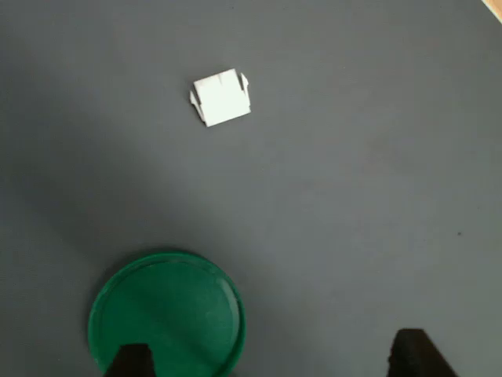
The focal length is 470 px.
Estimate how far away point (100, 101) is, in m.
0.261
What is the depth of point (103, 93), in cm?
26.0
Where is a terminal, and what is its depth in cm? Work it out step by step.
Location: (221, 97)
Opposite edges: (193, 107), (247, 88)
Apparent size = √((247 - 193)² + (107 - 88)²) = 57 px
True size ≈ 3.1 cm
Distance from the camera = focal length · true size / apparent size = 470 · 3.1 / 57 = 25.6 cm
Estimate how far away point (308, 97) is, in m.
0.272
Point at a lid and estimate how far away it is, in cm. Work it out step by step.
Location: (166, 313)
Opposite edges: (89, 313), (244, 313)
Apparent size = 244 - 89 = 155 px
True size ≈ 8.7 cm
Distance from the camera = focal length · true size / apparent size = 470 · 8.7 / 155 = 26.4 cm
